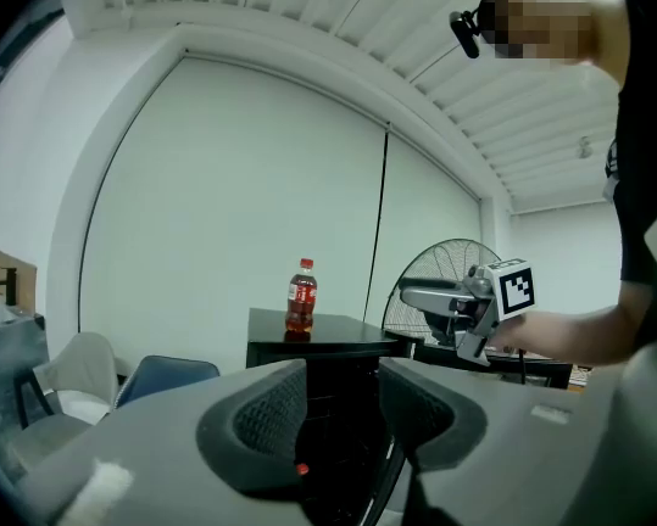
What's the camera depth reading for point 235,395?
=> 6.3 centimetres
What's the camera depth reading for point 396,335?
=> 41.5 centimetres
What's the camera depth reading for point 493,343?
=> 20.1 centimetres
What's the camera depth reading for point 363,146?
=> 125.7 centimetres
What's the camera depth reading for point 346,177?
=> 118.0 centimetres
